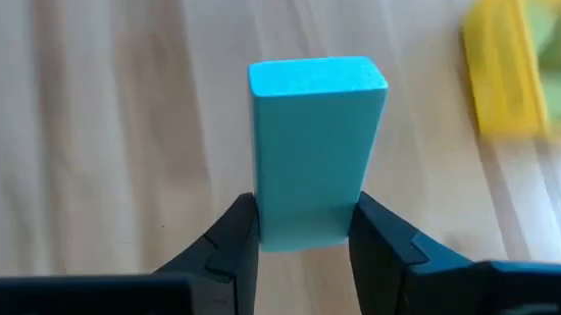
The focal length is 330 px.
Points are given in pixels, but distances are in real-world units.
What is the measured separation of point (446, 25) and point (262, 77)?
0.221m

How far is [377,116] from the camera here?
2.94 inches

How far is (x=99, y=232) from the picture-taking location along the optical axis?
6.87 inches

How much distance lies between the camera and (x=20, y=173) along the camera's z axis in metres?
0.171

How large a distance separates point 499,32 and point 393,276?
0.213m

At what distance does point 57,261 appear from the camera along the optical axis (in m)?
0.168

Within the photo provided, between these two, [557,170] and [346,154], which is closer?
[346,154]

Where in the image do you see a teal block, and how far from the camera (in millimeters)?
(315, 141), 77 millimeters

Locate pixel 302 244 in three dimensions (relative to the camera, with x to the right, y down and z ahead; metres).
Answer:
(0.007, 0.027, 0.103)

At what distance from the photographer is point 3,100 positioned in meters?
0.174

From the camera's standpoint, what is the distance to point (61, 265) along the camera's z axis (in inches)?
6.63

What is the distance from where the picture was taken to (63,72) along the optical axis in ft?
0.600

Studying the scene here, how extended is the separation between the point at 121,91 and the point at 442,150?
0.673ft

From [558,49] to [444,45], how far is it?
0.263 feet

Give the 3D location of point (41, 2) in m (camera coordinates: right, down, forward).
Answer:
(-0.141, -0.091, 0.186)

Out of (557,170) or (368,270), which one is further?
(557,170)

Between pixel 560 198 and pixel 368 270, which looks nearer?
pixel 368 270

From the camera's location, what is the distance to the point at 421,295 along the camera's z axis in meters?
0.061
